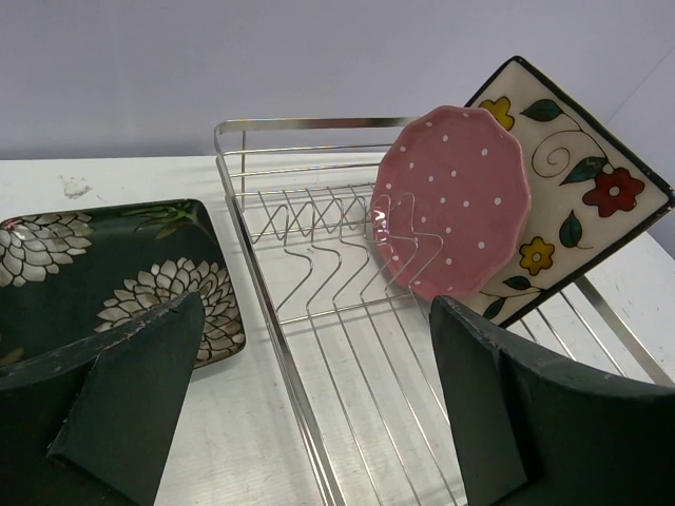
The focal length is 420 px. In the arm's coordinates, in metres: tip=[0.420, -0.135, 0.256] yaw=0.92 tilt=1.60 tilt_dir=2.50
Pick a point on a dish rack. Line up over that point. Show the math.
Dish rack: pixel (350, 337)
Spot straight below the gripper: (245, 473)
Gap right in the picture ≈ 0.089 m
Gap up in the picture ≈ 0.133 m
Picture right, in the arm's axes = (cos(yaw), sin(yaw)) = (cos(0.92), sin(0.92)) = (0.606, 0.796)
Picture up, in the arm's axes = (-sin(yaw), cos(yaw)) = (-0.796, 0.606)
Move = gap right * picture right + gap up * picture up = 0.089 * (0.606, 0.796) + 0.133 * (-0.796, 0.606) = (-0.052, 0.151) m
Goal = tip + move = (0.420, -0.135) + (-0.052, 0.151) = (0.368, 0.016) m
Distance to move = sqrt((-0.052)^2 + 0.151^2) = 0.160 m
Lined up before moving (within 0.02 m)? 0.160 >= 0.02, so no
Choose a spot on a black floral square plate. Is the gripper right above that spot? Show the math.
Black floral square plate: pixel (82, 271)
Spot straight below the gripper: (245, 473)
Gap right in the picture ≈ -0.177 m
Gap up in the picture ≈ 0.157 m
Picture right, in the arm's axes = (cos(yaw), sin(yaw)) = (cos(0.92), sin(0.92)) = (0.606, 0.796)
Picture up, in the arm's axes = (-sin(yaw), cos(yaw)) = (-0.796, 0.606)
Move = gap right * picture right + gap up * picture up = -0.177 * (0.606, 0.796) + 0.157 * (-0.796, 0.606) = (-0.232, -0.046) m
Goal = tip + move = (0.420, -0.135) + (-0.232, -0.046) = (0.188, -0.181) m
Distance to move = sqrt((-0.232)^2 + (-0.046)^2) = 0.237 m
Lined up (within 0.02 m)? 0.237 >= 0.02, so no
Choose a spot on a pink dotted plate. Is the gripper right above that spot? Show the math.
Pink dotted plate: pixel (450, 205)
Spot straight below the gripper: (245, 473)
Gap right in the picture ≈ 0.161 m
Gap up in the picture ≈ 0.231 m
Picture right, in the arm's axes = (cos(yaw), sin(yaw)) = (cos(0.92), sin(0.92)) = (0.606, 0.796)
Picture up, in the arm's axes = (-sin(yaw), cos(yaw)) = (-0.796, 0.606)
Move = gap right * picture right + gap up * picture up = 0.161 * (0.606, 0.796) + 0.231 * (-0.796, 0.606) = (-0.086, 0.268) m
Goal = tip + move = (0.420, -0.135) + (-0.086, 0.268) = (0.334, 0.133) m
Distance to move = sqrt((-0.086)^2 + 0.268^2) = 0.281 m
Lined up (within 0.02 m)? 0.281 >= 0.02, so no
